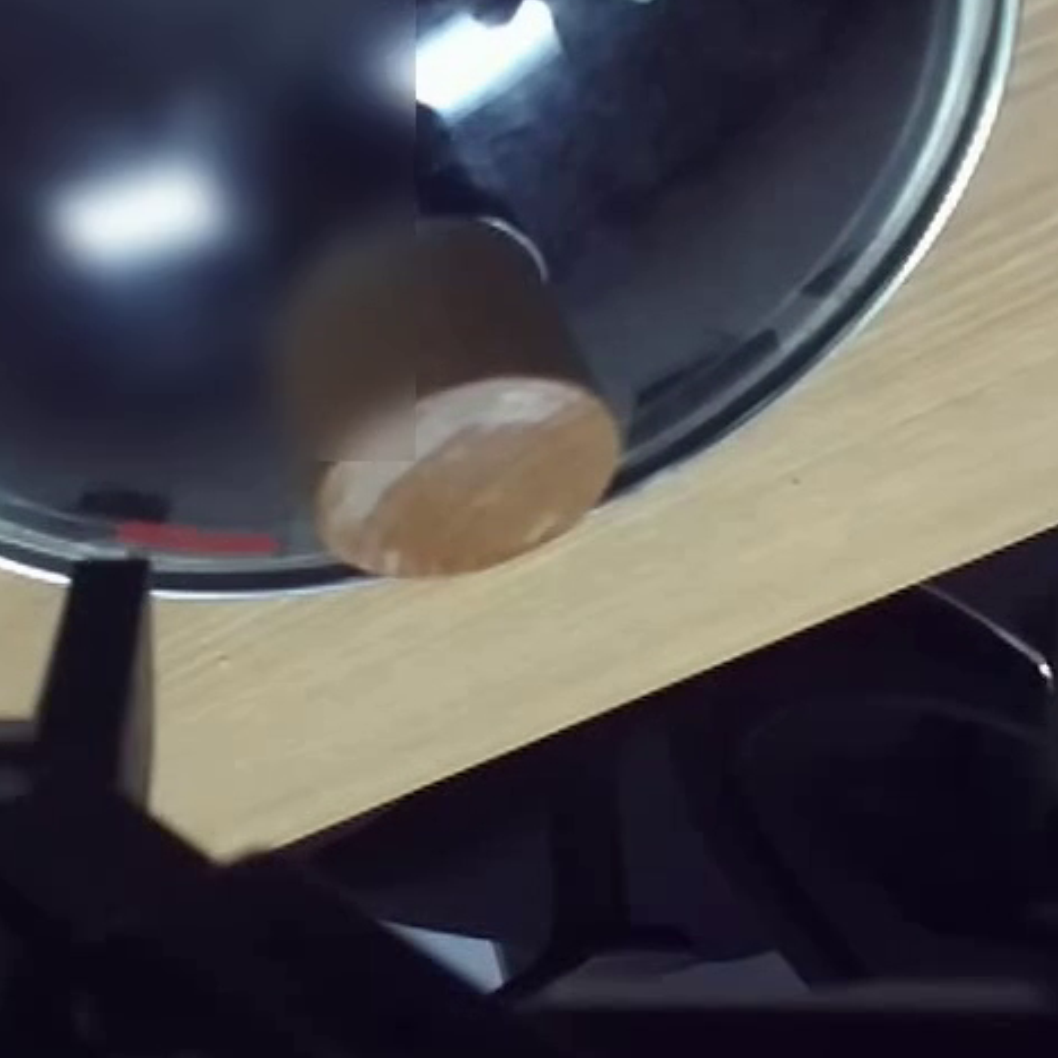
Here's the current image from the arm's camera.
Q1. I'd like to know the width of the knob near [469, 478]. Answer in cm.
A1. 3

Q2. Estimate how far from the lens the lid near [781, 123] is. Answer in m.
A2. 0.21

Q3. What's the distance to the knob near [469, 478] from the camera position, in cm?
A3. 18

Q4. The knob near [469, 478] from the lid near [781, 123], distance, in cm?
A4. 7

